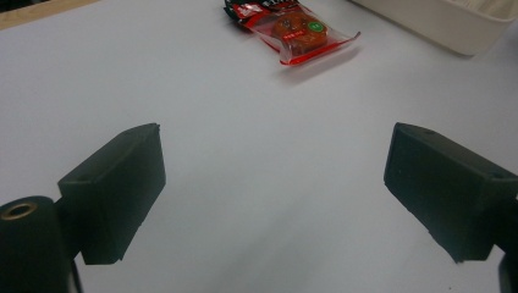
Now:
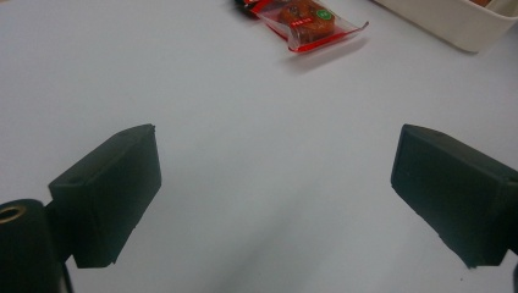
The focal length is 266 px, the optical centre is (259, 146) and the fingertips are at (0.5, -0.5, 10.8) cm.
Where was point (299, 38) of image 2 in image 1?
[291, 51]
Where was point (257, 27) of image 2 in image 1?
[251, 40]
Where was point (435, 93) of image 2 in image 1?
[431, 98]
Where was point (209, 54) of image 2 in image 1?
[204, 68]
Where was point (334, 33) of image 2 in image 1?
[326, 44]
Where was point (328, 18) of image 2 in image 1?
[319, 30]
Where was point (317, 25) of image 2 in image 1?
[308, 37]
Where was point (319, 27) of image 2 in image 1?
[311, 39]
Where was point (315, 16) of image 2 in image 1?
[307, 28]
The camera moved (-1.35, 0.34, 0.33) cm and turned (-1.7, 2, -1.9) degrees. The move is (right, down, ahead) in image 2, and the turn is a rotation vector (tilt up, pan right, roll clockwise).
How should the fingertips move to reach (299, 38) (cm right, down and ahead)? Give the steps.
Match in image 1: (291, 51)
Lens distortion: small
Corrected for the turn = (291, 51) rotated by (1.7, -2, 1.9) degrees = (285, 43)
Disparity in x = 285 - 299 = -14 px
Pixels from centre = 285 - 259 = 26 px
Depth = (focal length · move right - pixels from centre · move ahead) / disparity = (266 · (-1.35) - 26 · 0.33) / (-14) = (-359.1 - 8.58) / (-14) = -367.68 / (-14) = 26.3 cm
Right of the camera = (x - centre x) · depth / focal length = (299 - 259) · 26.3 / 266 = 4.0 cm
Down from the camera = (y - centre y) · depth / focal length = (38 - 146) · 26.3 / 266 = -10.7 cm
From the fingertips = (right, down, depth) - fingertips = (4.0, -10.7, 26.3) - (0.5, -0.5, 10.8) = (3.5, -10.2, 15.5) cm
Between the fingers? no
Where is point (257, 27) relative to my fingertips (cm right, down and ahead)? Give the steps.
Match in image 1: (251, 40)
Lens distortion: small
Corrected for the turn = (251, 40) rotated by (1.7, -2, 1.9) degrees = (245, 30)
Disparity in x = 245 - 257 = -12 px
Pixels from centre = 245 - 259 = -14 px
Depth = (focal length · move right - pixels from centre · move ahead) / disparity = (266 · (-1.35) - (-14) · 0.33) / (-12) = (-359.1 - (-4.62)) / (-12) = -354.48 / (-12) = 29.5 cm
Right of the camera = (x - centre x) · depth / focal length = (257 - 259) · 29.5 / 266 = -0.2 cm
Down from the camera = (y - centre y) · depth / focal length = (27 - 146) · 29.5 / 266 = -13.2 cm
From the fingertips = (right, down, depth) - fingertips = (-0.2, -13.2, 29.5) - (0.5, -0.5, 10.8) = (-0.7, -12.7, 18.7) cm
Between the fingers? no
